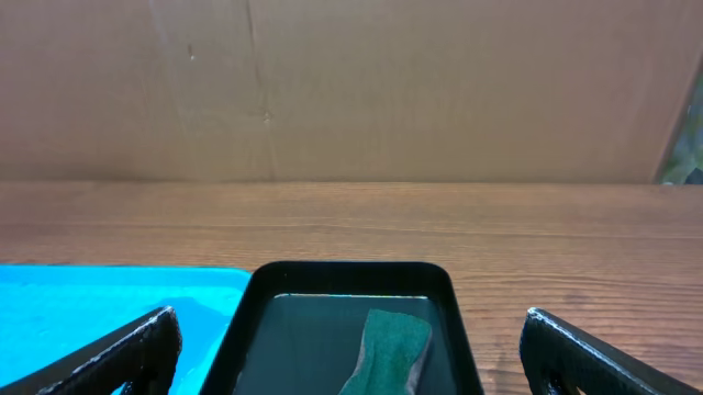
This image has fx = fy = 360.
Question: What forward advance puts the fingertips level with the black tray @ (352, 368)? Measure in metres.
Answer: About 0.135m.

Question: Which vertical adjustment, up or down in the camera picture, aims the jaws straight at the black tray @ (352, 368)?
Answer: Down.

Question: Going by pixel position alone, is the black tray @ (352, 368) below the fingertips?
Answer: Yes.

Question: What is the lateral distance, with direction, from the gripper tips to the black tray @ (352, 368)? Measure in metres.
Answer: Right: 0.002m.

